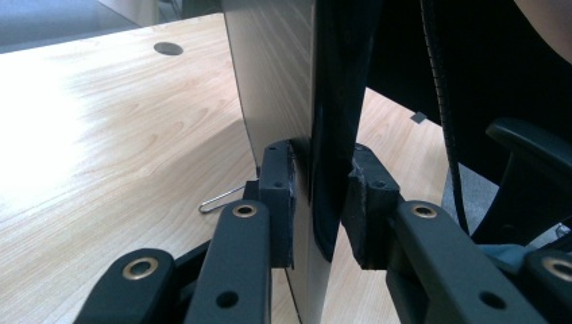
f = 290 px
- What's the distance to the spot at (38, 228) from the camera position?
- 246 millimeters.
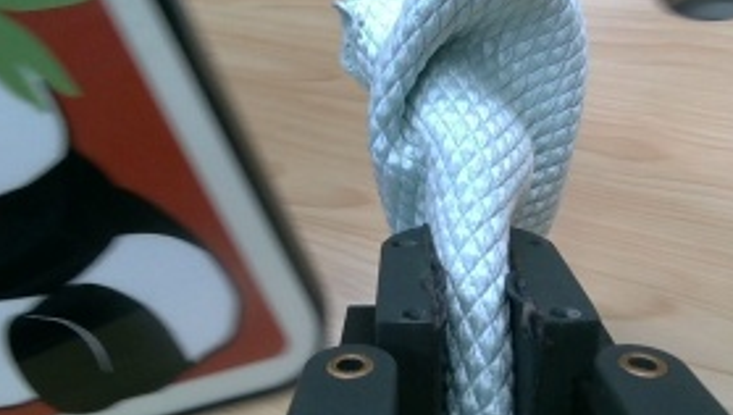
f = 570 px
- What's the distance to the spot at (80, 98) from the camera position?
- 149 millimeters.
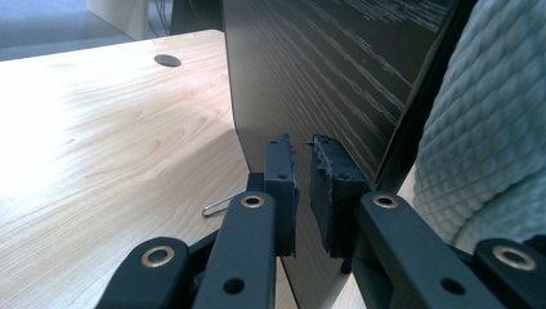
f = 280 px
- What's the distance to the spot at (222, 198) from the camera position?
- 331 millimeters.
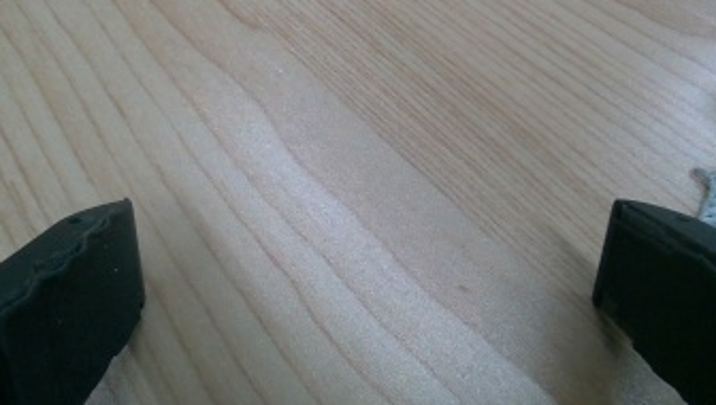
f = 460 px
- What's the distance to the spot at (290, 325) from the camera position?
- 93 millimeters.
